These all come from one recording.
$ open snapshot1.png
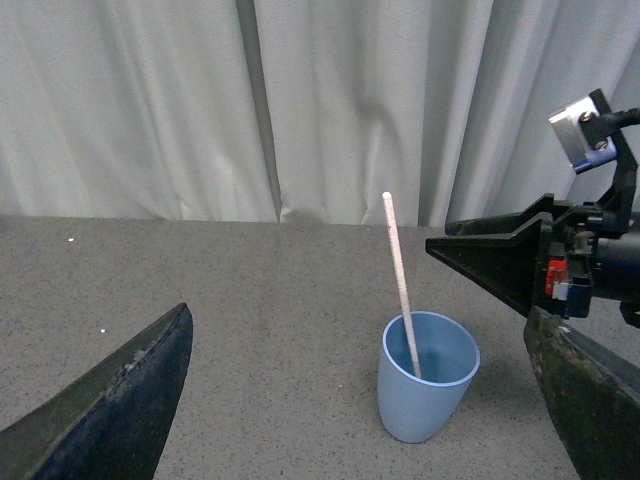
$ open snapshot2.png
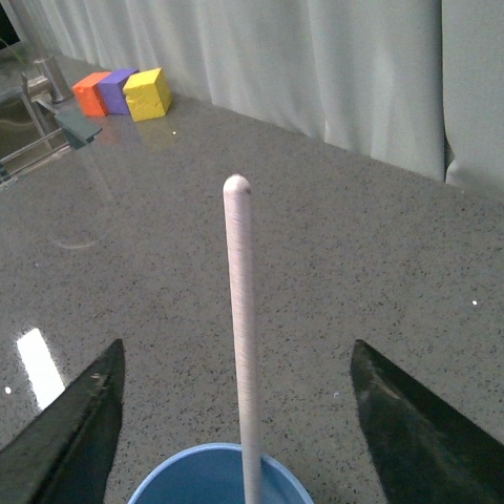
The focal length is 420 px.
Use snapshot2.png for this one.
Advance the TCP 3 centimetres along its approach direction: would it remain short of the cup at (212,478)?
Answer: yes
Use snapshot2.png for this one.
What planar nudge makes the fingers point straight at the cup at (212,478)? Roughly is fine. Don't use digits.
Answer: left zero centimetres / down thirteen centimetres
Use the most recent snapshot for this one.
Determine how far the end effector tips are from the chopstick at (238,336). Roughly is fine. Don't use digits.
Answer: four centimetres
